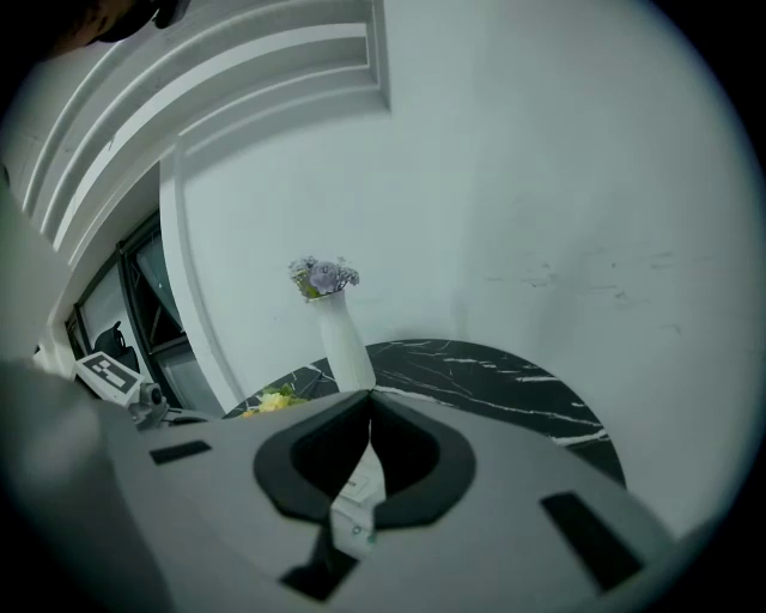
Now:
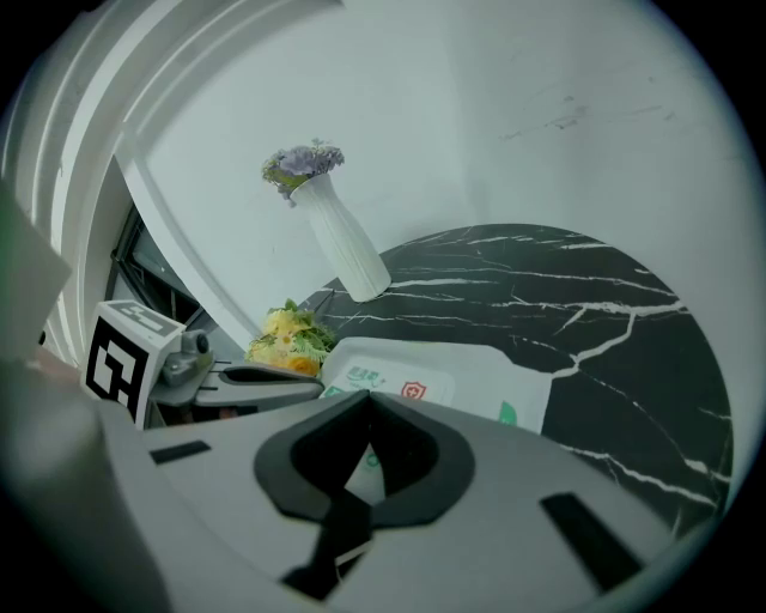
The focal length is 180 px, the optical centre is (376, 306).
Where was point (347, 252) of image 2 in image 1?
[345, 357]
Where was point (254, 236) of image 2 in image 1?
[261, 301]
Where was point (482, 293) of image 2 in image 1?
hidden
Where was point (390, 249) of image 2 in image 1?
[379, 343]
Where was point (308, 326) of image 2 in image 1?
hidden
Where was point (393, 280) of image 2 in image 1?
[377, 382]
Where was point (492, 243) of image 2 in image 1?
[463, 365]
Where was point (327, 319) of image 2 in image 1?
hidden
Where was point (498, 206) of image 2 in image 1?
[474, 326]
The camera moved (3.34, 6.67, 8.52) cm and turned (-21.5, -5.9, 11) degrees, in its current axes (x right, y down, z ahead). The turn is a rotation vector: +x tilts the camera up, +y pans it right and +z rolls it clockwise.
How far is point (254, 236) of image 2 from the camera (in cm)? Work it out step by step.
Same point in image 1: (261, 301)
Lens distortion: too large to triangulate
Estimated depth ≈ 51.8 cm
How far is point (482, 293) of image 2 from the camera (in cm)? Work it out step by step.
Same point in image 1: hidden, so can't triangulate
Estimated depth ≈ 21.8 cm
